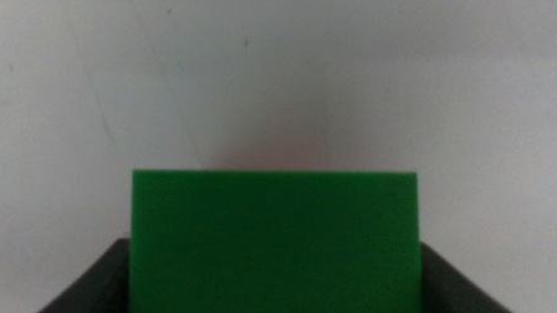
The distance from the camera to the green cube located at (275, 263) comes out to 10.7cm.
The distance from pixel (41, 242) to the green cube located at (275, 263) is 11.5cm.
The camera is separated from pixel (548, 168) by 22.0cm.
